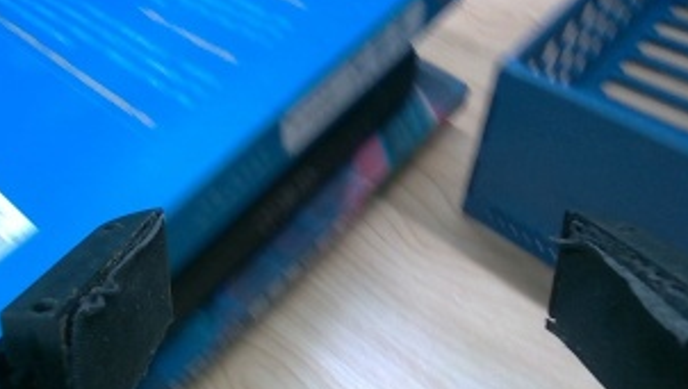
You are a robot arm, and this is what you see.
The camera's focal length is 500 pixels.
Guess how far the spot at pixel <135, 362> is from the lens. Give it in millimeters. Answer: 76mm
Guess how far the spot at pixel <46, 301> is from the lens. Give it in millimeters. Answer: 60mm
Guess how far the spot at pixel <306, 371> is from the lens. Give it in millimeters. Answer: 202mm
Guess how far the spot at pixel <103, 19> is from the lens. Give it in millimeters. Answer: 177mm
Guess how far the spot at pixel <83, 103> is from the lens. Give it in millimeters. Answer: 154mm
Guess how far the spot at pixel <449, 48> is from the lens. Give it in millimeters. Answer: 323mm
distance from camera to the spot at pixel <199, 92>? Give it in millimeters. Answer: 157mm
